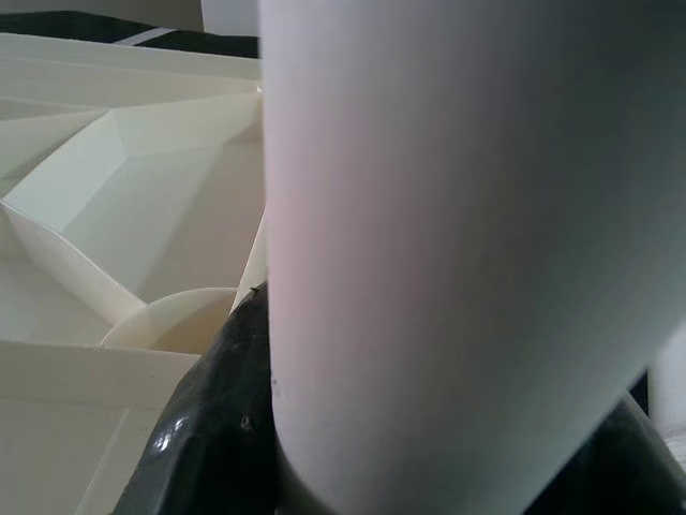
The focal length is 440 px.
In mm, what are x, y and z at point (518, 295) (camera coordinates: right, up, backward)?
(20, -5, -49)

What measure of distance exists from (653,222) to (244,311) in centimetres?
5.7

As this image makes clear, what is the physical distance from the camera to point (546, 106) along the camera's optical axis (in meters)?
0.041

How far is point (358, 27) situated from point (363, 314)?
3.2 centimetres

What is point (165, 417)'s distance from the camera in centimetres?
6.1

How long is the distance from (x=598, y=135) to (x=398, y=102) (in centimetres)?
2.0

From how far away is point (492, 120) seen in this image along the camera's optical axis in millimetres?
42

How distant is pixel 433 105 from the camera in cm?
4.2

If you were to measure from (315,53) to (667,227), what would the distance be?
0.138 feet

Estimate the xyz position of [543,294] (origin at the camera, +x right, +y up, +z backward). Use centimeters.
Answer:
(2.3, -0.5, -4.9)

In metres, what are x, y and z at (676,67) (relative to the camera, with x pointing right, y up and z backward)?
(0.031, 0.017, -0.040)

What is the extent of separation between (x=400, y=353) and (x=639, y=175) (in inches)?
1.30

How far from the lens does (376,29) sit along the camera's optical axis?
0.041m

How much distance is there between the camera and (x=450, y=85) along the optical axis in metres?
0.041

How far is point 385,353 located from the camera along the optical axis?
0.182 ft

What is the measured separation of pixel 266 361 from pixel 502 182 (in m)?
0.040

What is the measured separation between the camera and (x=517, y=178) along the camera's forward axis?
0.044 m

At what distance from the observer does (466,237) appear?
47mm
